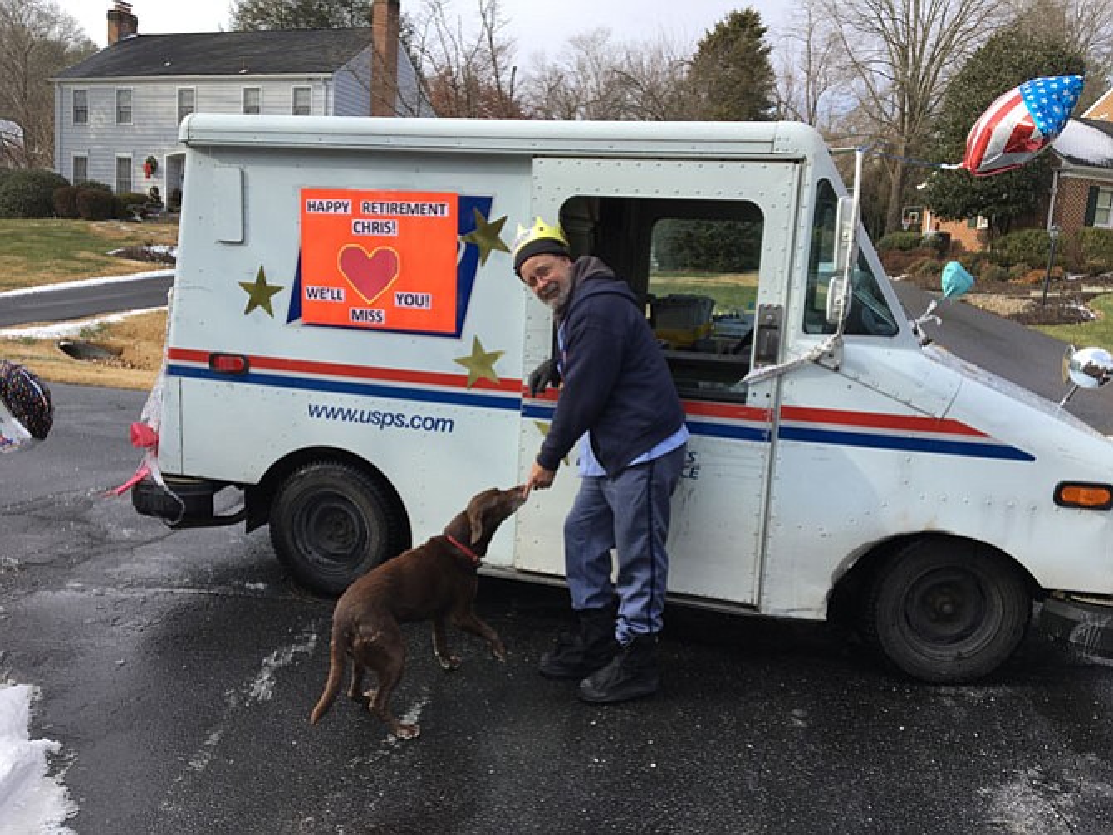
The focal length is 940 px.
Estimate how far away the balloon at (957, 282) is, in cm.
479.3
